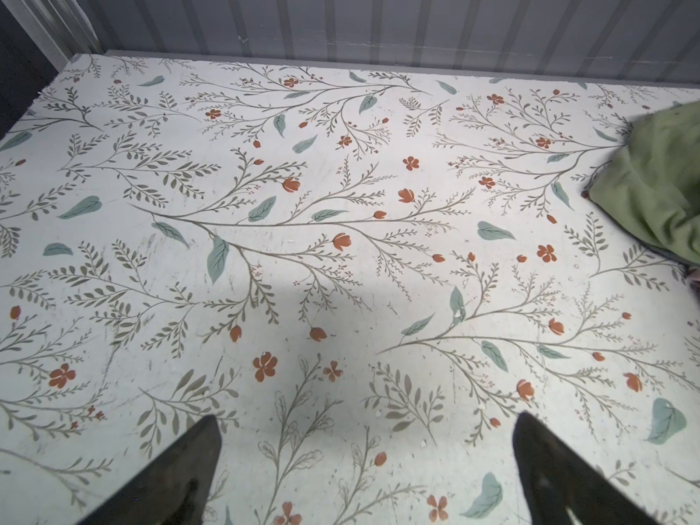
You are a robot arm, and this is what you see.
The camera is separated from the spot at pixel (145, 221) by 25 cm.
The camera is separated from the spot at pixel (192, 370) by 20 cm.
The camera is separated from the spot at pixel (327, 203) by 26 cm.
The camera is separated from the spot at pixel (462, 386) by 19 cm.
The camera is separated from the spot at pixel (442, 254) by 24 cm.
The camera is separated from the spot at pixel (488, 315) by 21 cm.
